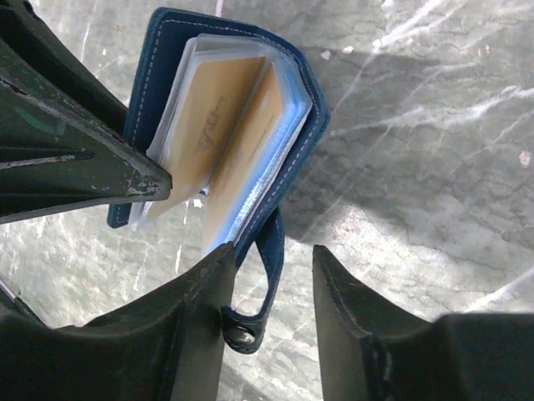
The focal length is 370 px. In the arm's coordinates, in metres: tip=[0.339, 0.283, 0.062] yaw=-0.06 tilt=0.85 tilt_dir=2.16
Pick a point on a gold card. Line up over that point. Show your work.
Gold card: at (245, 150)
Where the gripper would land: (331, 223)
Error right in the picture ≈ -0.020 m
Error up in the picture ≈ 0.039 m
Picture right, in the arm's axes = (cos(yaw), sin(yaw)) = (cos(-0.06), sin(-0.06)) = (0.998, -0.060)
Picture up, in the arm's axes = (-sin(yaw), cos(yaw)) = (0.060, 0.998)
Move = error right × picture right + error up × picture up = -0.020 × (0.998, -0.060) + 0.039 × (0.060, 0.998) = (-0.018, 0.040) m
Target = tip + move = (0.339, 0.283) + (-0.018, 0.040) = (0.321, 0.323) m
Distance to move = √((-0.018)² + 0.040²) = 0.044 m
Lined up before moving (within 0.02 m)? 0.044 ≥ 0.02, so no
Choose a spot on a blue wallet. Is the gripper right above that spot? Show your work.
Blue wallet: at (176, 26)
Where the gripper would land: (331, 223)
Error right in the picture ≈ -0.031 m
Error up in the picture ≈ 0.085 m
Picture right, in the arm's axes = (cos(yaw), sin(yaw)) = (cos(-0.06), sin(-0.06)) = (0.998, -0.060)
Picture up, in the arm's axes = (-sin(yaw), cos(yaw)) = (0.060, 0.998)
Move = error right × picture right + error up × picture up = -0.031 × (0.998, -0.060) + 0.085 × (0.060, 0.998) = (-0.026, 0.087) m
Target = tip + move = (0.339, 0.283) + (-0.026, 0.087) = (0.313, 0.370) m
Distance to move = √((-0.026)² + 0.087²) = 0.091 m
Lined up (within 0.02 m)? 0.091 ≥ 0.02, so no
